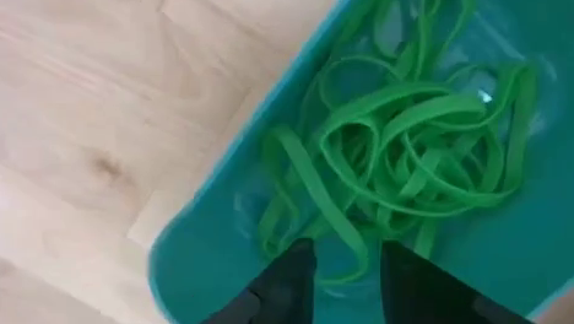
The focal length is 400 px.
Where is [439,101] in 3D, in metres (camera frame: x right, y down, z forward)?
(0.050, -0.020, 0.127)

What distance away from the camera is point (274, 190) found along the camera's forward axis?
167mm

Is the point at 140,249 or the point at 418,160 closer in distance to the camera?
the point at 418,160

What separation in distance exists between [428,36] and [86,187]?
0.504 feet

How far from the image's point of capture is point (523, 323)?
60 millimetres

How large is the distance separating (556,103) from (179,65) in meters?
0.14

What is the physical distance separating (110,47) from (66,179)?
62 mm

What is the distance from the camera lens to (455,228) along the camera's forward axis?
0.15m

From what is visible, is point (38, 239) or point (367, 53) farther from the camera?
point (38, 239)

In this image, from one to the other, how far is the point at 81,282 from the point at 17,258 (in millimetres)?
31

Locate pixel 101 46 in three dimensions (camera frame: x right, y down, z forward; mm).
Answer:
(-71, -44, 161)

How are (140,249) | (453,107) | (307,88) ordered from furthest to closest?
(140,249), (307,88), (453,107)

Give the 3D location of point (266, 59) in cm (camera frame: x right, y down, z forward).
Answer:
(-0.7, -3.9, 15.6)

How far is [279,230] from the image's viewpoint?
0.564ft

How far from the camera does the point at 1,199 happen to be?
185 mm

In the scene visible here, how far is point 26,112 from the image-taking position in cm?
17.2

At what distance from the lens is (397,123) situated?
0.13 m

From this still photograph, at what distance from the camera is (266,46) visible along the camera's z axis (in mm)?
155

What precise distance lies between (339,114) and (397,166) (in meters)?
0.03

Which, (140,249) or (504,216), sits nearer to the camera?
(504,216)

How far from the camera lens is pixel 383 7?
13.9 cm

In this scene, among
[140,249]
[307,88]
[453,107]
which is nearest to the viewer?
[453,107]

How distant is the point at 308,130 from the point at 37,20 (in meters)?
0.11
